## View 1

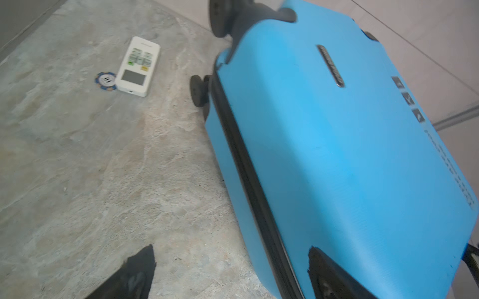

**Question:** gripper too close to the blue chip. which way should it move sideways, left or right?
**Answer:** Right

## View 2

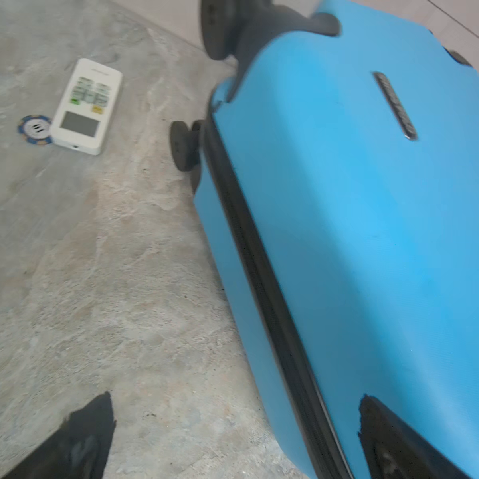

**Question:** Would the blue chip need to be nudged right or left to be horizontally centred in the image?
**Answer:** Right

